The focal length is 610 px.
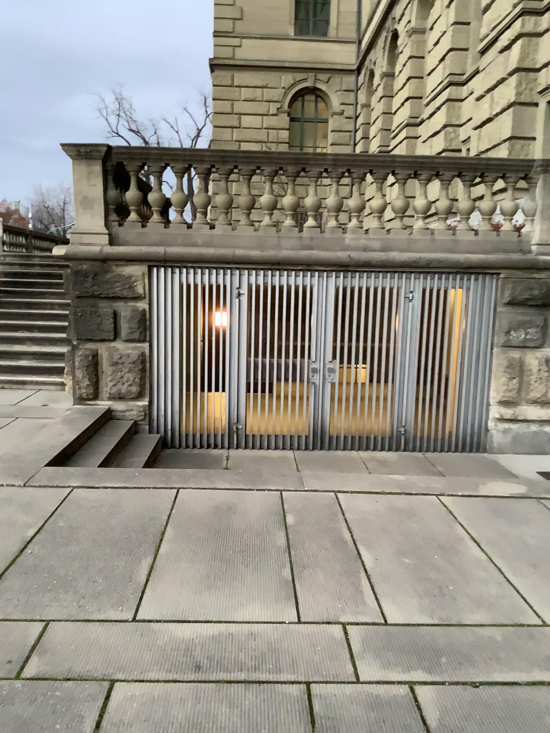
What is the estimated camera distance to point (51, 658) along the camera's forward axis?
2.42 meters

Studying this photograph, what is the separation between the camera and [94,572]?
3.10m

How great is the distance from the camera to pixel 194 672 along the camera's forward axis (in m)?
2.38

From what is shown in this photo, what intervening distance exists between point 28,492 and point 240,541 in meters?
1.61

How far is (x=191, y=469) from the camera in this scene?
490 centimetres

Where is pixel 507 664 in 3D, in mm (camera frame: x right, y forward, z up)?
(952, 2486, -1249)

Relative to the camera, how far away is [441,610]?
288 cm

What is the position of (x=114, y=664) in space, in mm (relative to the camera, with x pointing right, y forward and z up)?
(-629, 2406, -1209)

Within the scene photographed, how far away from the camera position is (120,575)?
309cm

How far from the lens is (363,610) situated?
2857mm

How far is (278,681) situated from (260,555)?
3.49 ft

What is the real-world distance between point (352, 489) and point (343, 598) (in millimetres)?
1560

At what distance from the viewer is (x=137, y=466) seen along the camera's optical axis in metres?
4.85

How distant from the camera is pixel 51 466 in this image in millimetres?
4707

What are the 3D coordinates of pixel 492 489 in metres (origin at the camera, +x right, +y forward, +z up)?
(1.63, 4.52, -0.97)

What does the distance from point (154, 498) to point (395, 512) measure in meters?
1.64
